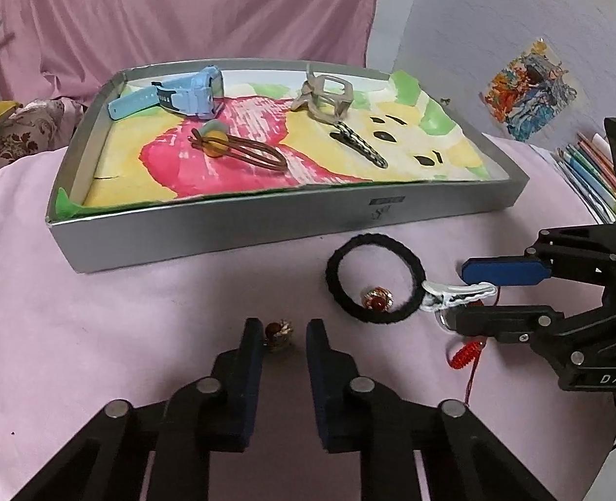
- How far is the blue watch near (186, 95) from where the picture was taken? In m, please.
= 0.199
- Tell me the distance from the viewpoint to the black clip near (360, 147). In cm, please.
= 23.3
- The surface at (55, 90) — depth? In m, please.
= 0.672
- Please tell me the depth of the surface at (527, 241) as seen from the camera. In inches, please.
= 9.0
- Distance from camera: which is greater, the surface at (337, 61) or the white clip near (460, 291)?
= surface at (337, 61)
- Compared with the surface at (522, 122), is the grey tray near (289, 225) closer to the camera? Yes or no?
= yes
